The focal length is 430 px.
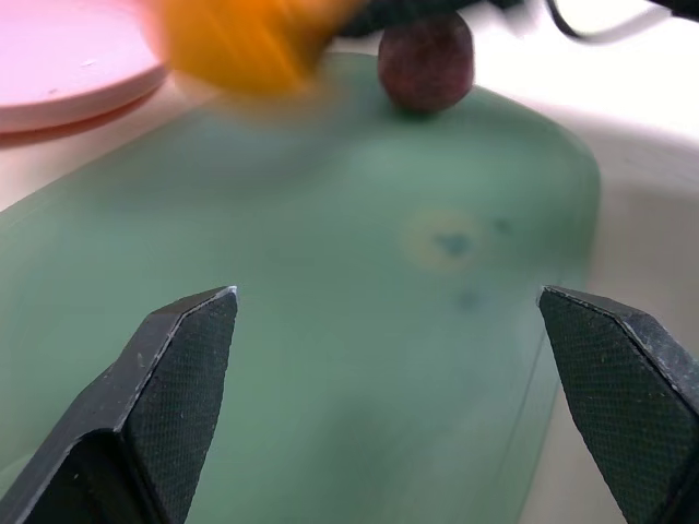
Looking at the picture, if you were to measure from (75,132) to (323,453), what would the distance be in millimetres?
204

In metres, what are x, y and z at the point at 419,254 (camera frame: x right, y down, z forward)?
(0.030, -0.004, 0.183)

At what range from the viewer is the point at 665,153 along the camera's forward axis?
280 millimetres

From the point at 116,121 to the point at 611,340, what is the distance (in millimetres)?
244

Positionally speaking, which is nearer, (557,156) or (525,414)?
(525,414)

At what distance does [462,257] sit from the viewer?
0.186 meters

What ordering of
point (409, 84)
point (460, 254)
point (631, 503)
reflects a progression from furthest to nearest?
point (409, 84) > point (460, 254) > point (631, 503)

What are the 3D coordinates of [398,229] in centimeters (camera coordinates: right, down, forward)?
(2.1, -1.5, 19.1)

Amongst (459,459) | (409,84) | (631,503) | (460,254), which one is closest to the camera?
(631,503)

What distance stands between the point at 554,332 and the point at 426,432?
55mm

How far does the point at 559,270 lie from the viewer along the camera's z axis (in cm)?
18.9

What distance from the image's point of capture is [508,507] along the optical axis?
119 mm

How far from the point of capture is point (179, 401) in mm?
69

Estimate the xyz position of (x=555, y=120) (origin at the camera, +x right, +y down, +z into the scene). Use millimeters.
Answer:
(138, -96, 286)

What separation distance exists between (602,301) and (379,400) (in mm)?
74

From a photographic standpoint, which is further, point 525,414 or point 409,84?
point 409,84

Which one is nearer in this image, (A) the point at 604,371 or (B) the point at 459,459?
(A) the point at 604,371

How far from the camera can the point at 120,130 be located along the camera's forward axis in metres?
0.221

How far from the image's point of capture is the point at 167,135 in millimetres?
222

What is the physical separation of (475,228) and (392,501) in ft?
0.413

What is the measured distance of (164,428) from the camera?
65mm

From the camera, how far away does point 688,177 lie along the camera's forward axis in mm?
263

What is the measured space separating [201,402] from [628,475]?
0.073 meters
